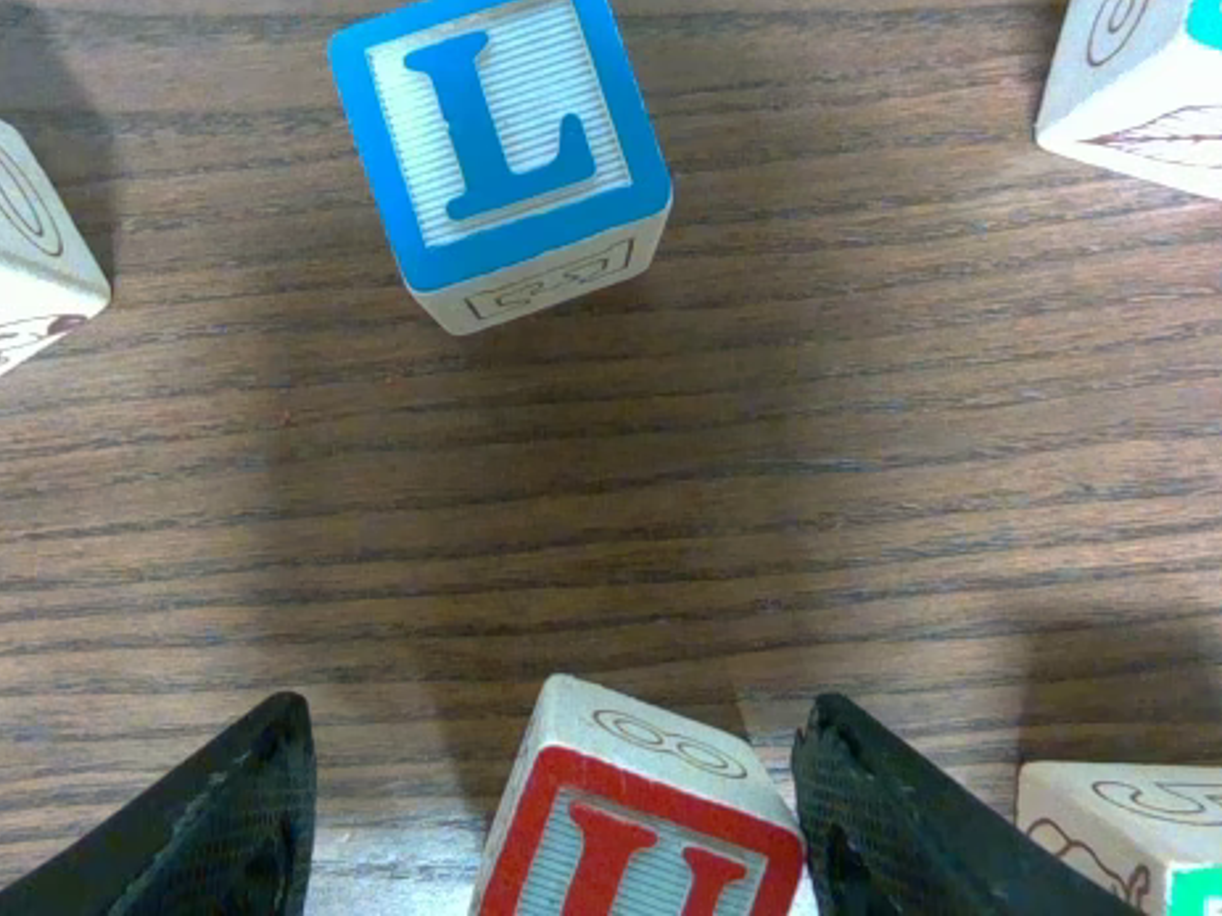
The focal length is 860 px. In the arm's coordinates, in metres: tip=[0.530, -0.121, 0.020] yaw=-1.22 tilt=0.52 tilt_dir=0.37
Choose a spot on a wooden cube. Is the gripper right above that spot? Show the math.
Wooden cube: at (645, 824)
Spot straight below the gripper: (541, 745)
Offset right in the picture ~ 0.010 m
Offset up in the picture ~ -0.006 m
Picture right, in the arm's axes = (cos(yaw), sin(yaw)) = (cos(-1.22), sin(-1.22)) = (0.344, -0.939)
Picture up, in the arm's axes = (-sin(yaw), cos(yaw)) = (0.939, 0.344)
Move = offset right * picture right + offset up * picture up = 0.010 * (0.344, -0.939) + (-0.006) * (0.939, 0.344) = (-0.002, -0.011) m
New position = tip + move = (0.530, -0.121) + (-0.002, -0.011) = (0.528, -0.132) m
Length of the move = sqrt((-0.002)**2 + (-0.011)**2) = 0.011 m
Lined up (within 0.02 m)? 0.011 < 0.02, so yes
